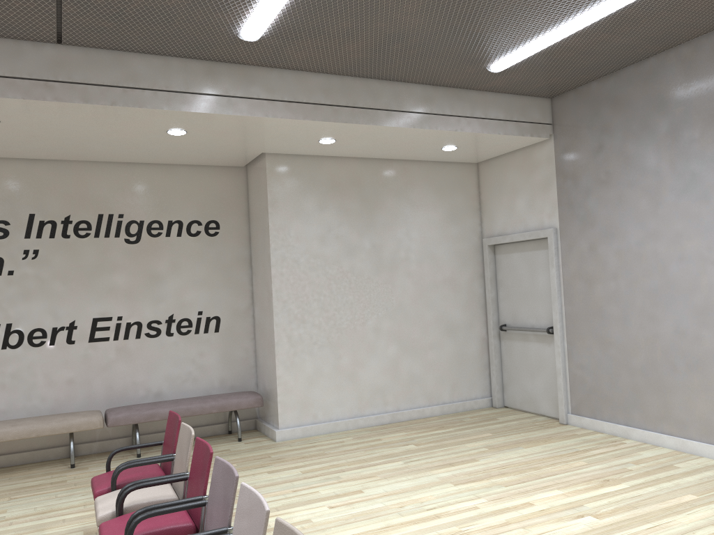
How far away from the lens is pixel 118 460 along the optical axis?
22.8 ft

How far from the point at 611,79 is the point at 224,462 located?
5810 millimetres

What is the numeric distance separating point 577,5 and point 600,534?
406cm

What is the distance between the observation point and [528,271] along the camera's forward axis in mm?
8167

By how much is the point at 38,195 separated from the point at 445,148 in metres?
4.93

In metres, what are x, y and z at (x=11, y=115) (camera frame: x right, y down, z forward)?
(-3.09, -1.36, 5.54)

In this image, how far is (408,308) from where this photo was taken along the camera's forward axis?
837 centimetres

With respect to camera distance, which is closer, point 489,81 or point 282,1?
point 282,1

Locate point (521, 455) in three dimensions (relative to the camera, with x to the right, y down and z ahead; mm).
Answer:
(1671, 1913, 6292)

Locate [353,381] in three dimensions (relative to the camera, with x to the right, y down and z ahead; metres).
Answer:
(-0.04, 1.46, 7.95)

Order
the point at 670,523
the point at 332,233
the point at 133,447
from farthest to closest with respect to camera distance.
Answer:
the point at 332,233 > the point at 133,447 > the point at 670,523

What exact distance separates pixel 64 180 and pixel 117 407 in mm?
2781

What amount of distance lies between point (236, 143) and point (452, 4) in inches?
120

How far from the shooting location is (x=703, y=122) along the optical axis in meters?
5.84

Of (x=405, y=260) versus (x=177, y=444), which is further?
(x=405, y=260)

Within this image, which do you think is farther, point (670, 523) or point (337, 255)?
point (337, 255)

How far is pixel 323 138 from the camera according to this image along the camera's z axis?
6.97m

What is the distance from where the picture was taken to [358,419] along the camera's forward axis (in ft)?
25.9

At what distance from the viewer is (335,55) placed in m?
5.84

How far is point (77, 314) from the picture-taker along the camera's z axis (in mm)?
7380

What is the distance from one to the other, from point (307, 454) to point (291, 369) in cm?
117

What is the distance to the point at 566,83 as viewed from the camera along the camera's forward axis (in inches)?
277

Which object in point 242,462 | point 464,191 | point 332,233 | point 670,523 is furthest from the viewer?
point 464,191
